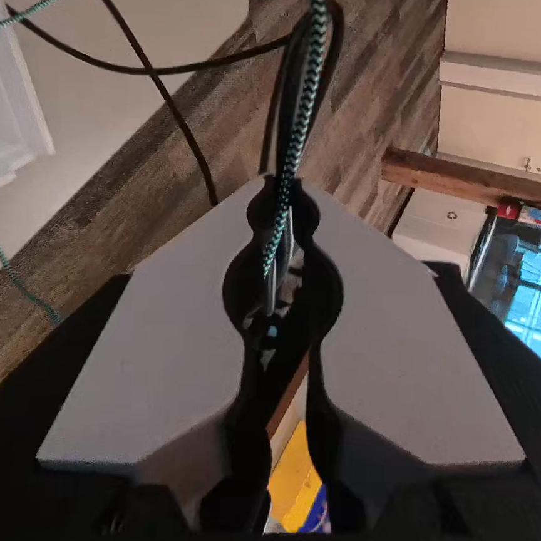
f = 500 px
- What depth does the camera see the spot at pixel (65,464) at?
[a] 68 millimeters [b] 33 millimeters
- [a] 68 millimeters
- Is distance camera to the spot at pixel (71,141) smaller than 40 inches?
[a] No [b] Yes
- [b] Yes
